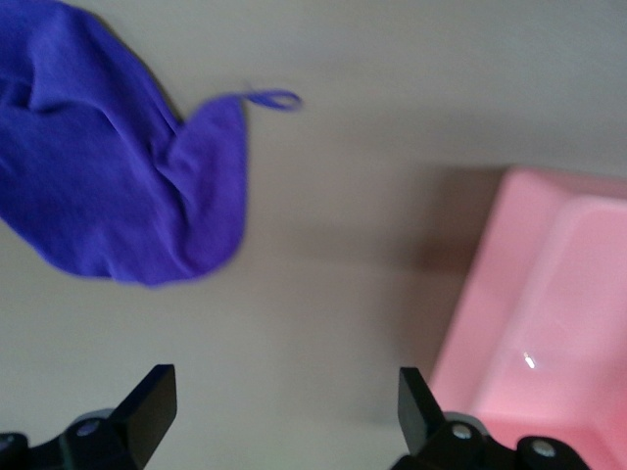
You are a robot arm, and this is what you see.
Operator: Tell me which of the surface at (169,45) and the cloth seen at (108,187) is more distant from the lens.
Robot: The cloth seen at (108,187)
